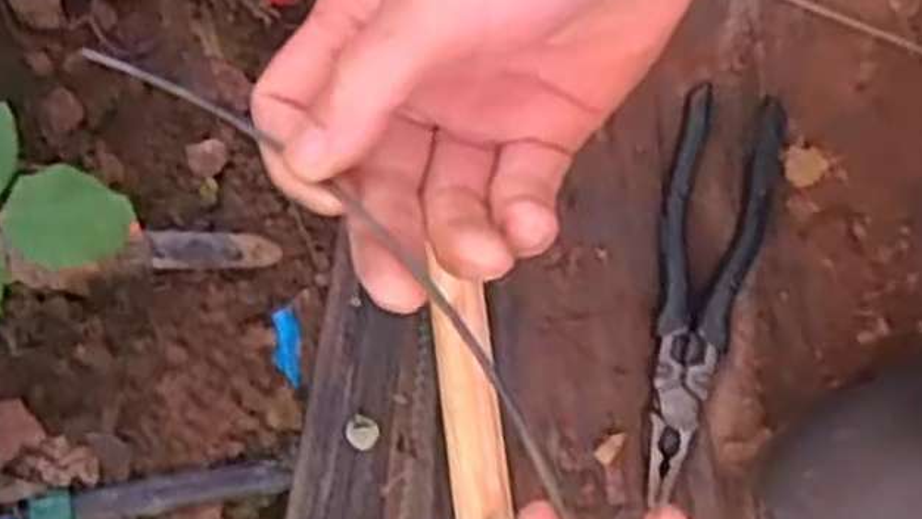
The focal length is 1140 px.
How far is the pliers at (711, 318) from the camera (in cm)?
61.0
